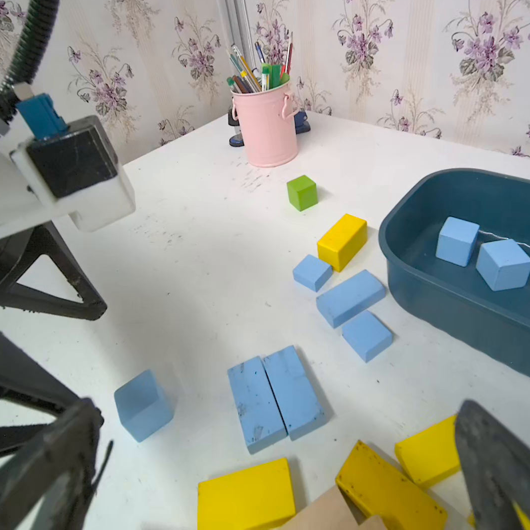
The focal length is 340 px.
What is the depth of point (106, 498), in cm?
23.7
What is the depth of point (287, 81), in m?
0.517
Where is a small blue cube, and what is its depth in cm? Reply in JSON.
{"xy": [504, 265], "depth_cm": 30.3}
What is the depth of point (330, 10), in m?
0.626
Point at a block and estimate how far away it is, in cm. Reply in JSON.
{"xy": [247, 499], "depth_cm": 21.2}
